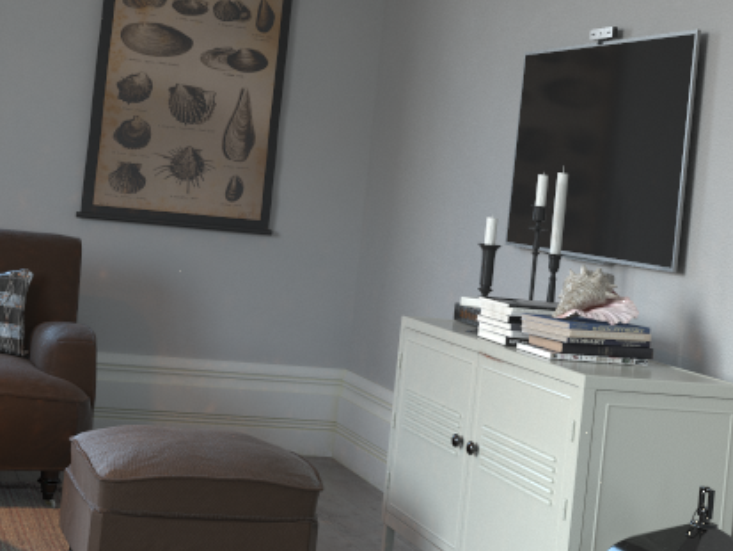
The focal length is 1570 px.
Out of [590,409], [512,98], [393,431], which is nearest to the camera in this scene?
[590,409]

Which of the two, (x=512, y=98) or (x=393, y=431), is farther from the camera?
(x=512, y=98)

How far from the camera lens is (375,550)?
4898 millimetres

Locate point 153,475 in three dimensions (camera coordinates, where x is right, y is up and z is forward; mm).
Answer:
(-486, -453, 3617)

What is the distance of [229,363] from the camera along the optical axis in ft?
20.8

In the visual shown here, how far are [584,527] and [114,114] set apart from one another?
331 cm

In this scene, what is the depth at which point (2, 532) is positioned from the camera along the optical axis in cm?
453

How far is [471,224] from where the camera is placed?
534cm

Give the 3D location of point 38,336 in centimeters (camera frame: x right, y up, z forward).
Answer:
(-109, -20, 524)

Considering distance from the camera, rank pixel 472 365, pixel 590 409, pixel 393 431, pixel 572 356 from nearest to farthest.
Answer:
pixel 590 409 → pixel 572 356 → pixel 472 365 → pixel 393 431

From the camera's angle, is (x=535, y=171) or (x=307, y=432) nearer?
(x=535, y=171)

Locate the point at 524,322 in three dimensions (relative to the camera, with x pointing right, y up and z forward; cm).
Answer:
(37, -11, 371)

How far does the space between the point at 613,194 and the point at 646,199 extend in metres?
0.19

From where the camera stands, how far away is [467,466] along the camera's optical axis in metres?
3.87

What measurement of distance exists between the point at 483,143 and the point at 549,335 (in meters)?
1.76

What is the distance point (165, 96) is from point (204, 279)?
0.75 metres

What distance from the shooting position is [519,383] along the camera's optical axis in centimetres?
361

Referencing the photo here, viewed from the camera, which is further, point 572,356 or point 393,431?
point 393,431

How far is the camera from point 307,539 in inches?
147

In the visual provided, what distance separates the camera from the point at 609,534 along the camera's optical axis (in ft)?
11.0

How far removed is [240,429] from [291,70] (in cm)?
146

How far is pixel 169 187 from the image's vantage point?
619cm

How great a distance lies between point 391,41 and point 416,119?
0.51 metres
